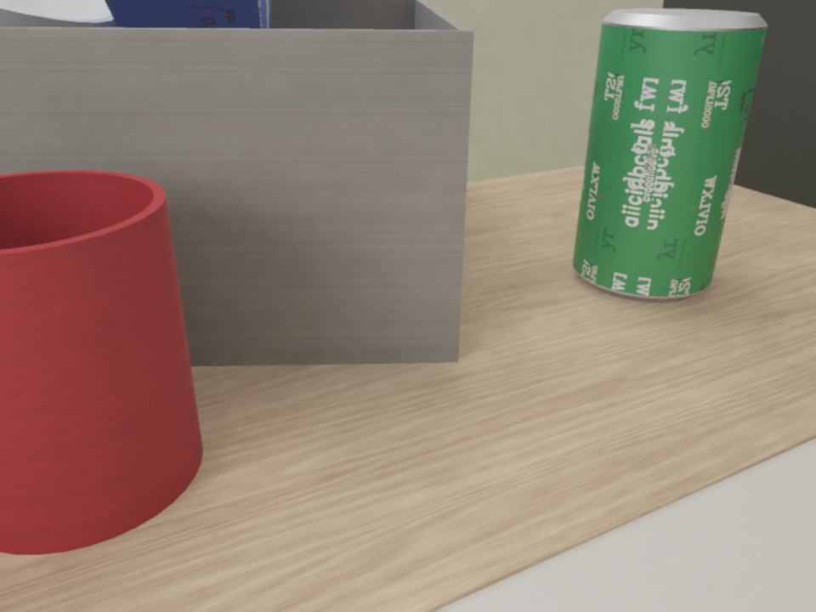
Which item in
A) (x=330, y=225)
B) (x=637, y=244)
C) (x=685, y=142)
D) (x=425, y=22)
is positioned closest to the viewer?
(x=330, y=225)

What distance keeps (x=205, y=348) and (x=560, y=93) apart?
9.326ft

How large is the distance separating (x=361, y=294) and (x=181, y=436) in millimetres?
86

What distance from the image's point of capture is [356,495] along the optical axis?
20.1cm

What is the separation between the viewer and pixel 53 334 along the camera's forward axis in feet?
0.514

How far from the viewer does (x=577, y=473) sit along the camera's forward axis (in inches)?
8.29

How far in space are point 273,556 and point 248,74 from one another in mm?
145

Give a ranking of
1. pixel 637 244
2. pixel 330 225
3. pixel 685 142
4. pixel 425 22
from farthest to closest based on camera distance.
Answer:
pixel 425 22, pixel 637 244, pixel 685 142, pixel 330 225

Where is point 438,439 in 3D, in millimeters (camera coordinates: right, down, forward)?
(10, 43, 226)

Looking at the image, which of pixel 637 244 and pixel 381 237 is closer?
pixel 381 237

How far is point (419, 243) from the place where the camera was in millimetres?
247

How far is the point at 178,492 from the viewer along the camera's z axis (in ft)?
0.654

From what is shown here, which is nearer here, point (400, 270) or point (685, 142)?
point (400, 270)

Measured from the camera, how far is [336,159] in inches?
9.16

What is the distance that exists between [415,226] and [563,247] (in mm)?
161

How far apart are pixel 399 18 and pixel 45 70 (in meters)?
0.282

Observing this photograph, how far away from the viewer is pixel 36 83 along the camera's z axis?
21.8 cm

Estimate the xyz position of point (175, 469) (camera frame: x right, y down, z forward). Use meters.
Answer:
(-0.066, 0.046, 0.196)

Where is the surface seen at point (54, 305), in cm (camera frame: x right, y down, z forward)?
(-7.9, 0.0, 15.4)

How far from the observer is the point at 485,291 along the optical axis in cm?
32.9

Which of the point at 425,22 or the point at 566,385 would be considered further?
the point at 425,22

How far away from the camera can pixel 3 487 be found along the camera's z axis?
17.0cm

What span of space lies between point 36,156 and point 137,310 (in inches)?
3.71
